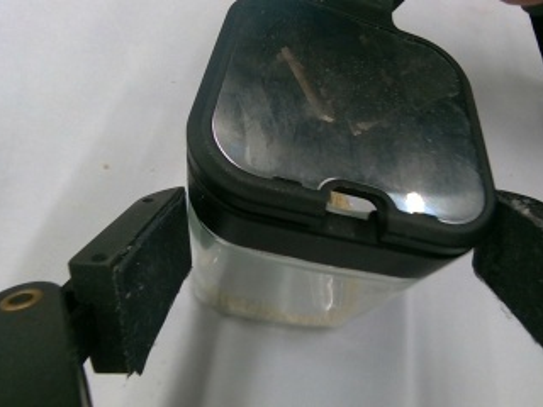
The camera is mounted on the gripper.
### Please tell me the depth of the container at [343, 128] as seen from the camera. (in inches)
3.4 inches

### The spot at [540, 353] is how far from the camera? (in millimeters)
162 millimeters

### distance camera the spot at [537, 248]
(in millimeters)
73 millimeters

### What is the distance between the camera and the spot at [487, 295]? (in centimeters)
17.2 centimeters

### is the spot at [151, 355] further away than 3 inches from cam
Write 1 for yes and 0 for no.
1

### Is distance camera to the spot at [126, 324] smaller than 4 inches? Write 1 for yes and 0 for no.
1

